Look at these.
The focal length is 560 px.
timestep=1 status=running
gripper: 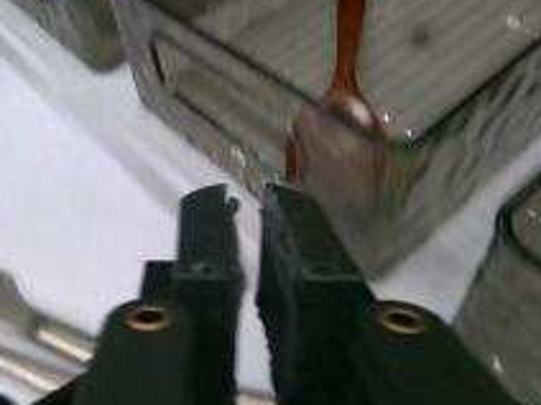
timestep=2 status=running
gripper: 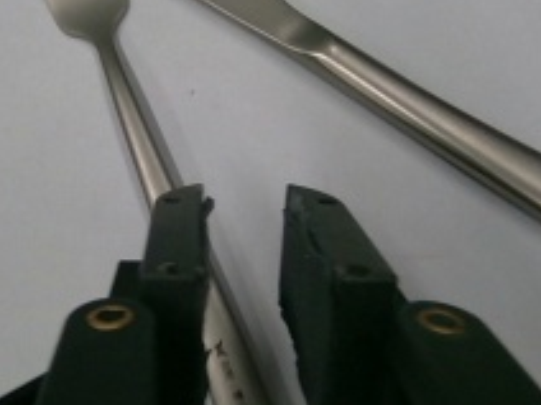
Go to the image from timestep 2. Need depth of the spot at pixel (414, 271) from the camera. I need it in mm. roughly 137 millimeters
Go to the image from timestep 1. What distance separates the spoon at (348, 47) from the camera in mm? roughly 281 millimeters
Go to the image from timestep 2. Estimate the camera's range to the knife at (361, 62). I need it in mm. roughly 148 millimeters
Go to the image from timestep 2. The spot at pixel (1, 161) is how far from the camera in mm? roughly 146 millimeters
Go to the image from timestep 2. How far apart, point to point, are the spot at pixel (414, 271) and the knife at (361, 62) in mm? roughly 55 millimeters
